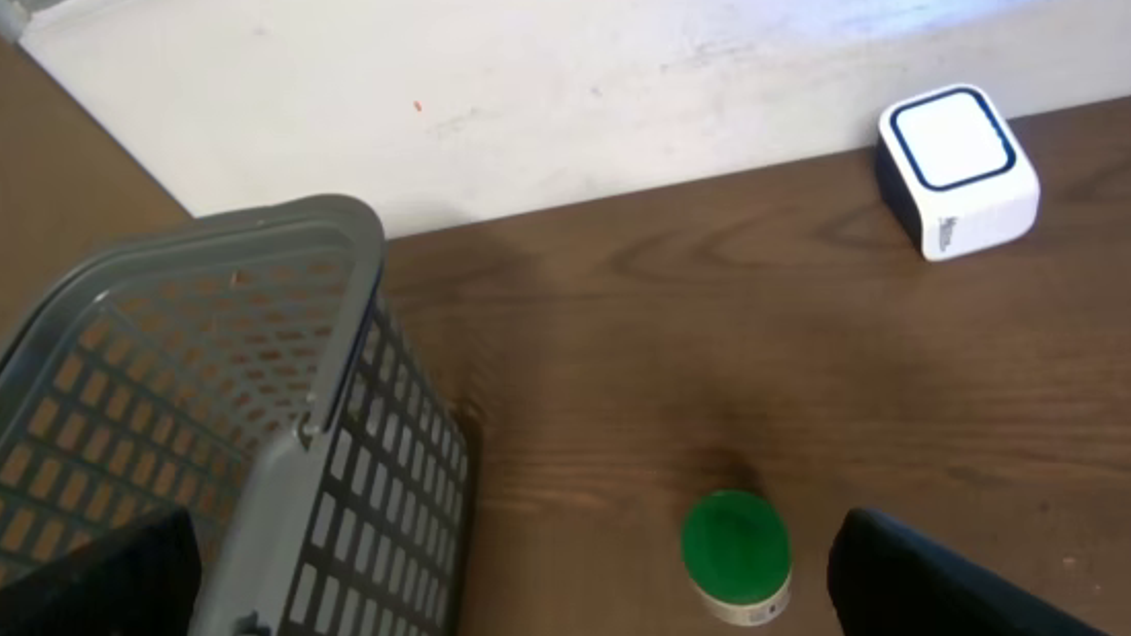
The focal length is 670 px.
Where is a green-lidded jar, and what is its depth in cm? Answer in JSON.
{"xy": [735, 532], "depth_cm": 41.6}
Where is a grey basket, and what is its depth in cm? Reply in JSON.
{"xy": [204, 385], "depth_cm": 57.8}
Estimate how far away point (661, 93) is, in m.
0.63
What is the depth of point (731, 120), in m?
0.65
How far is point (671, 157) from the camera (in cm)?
68.9
